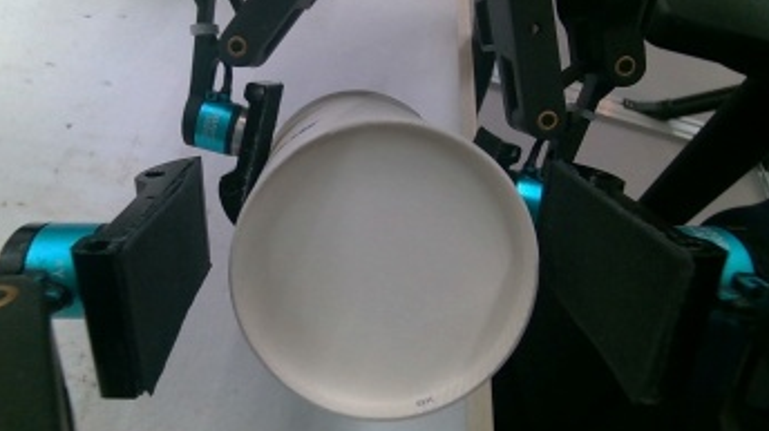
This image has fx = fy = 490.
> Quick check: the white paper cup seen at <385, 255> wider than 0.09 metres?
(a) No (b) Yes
(a)
